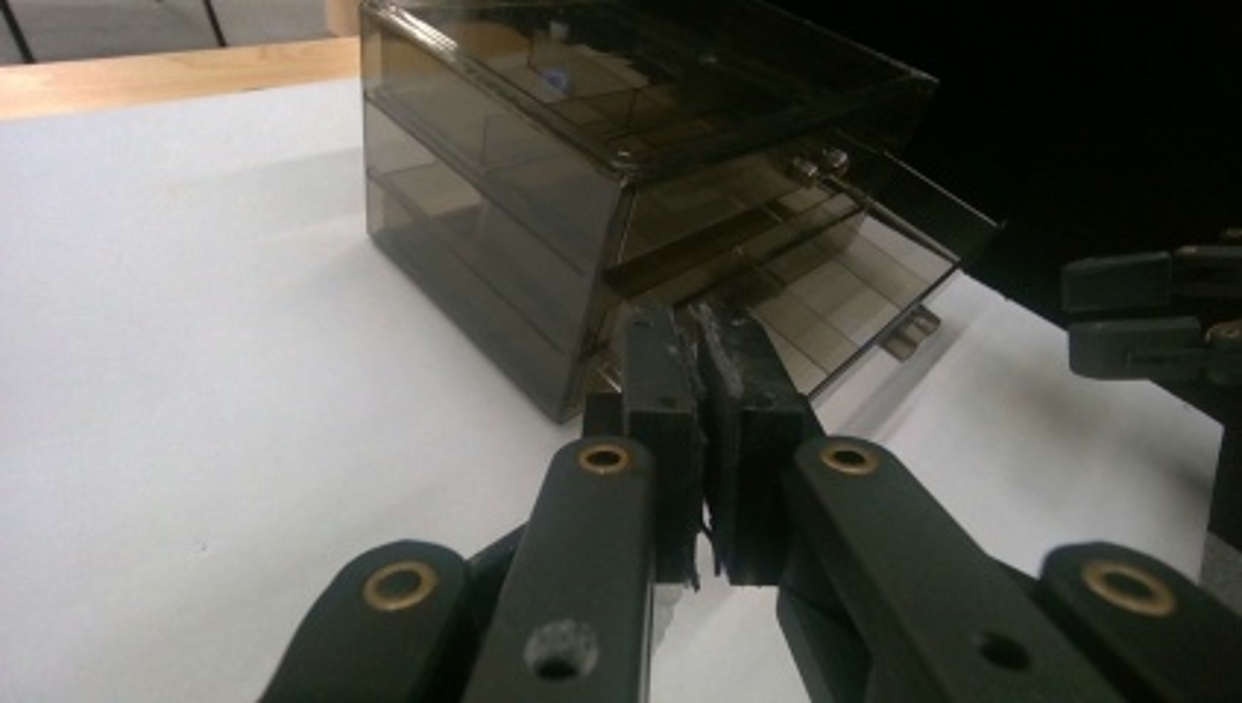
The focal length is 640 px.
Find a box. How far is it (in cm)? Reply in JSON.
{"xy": [683, 144], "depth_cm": 19.0}
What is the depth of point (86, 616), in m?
0.16
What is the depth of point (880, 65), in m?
0.32
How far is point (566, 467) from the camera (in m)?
0.07
